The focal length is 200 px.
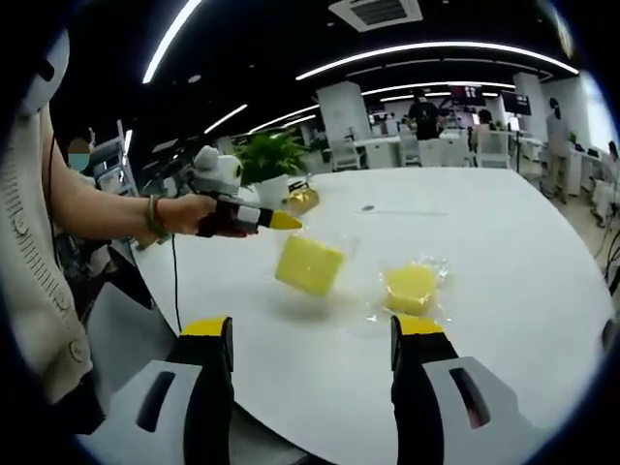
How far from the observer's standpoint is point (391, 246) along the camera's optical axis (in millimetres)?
419

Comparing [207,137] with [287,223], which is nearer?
[287,223]

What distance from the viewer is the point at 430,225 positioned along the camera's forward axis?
0.449m

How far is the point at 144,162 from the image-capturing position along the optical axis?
154.82 inches

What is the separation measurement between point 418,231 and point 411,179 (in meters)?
0.474

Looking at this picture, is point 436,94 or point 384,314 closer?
point 384,314

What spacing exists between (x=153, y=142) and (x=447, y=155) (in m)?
6.334

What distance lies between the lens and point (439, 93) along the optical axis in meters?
3.882

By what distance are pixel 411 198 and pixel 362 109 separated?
5296 mm

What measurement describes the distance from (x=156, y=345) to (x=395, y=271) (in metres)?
0.433

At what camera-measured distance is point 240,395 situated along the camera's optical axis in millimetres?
192

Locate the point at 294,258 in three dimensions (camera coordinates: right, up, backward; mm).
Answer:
(-27, -44, -315)

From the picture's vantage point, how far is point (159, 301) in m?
0.427

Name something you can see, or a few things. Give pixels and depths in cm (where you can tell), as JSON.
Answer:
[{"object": "white table", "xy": [504, 242]}, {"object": "potted plant", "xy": [271, 155], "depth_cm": 80.1}, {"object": "square yellow silicone block", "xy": [310, 263], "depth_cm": 31.3}, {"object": "grey chair", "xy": [116, 329]}]

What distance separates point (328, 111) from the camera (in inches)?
186.38

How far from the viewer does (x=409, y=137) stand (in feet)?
8.686

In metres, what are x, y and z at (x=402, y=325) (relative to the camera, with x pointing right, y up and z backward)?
(0.046, -0.049, -0.089)
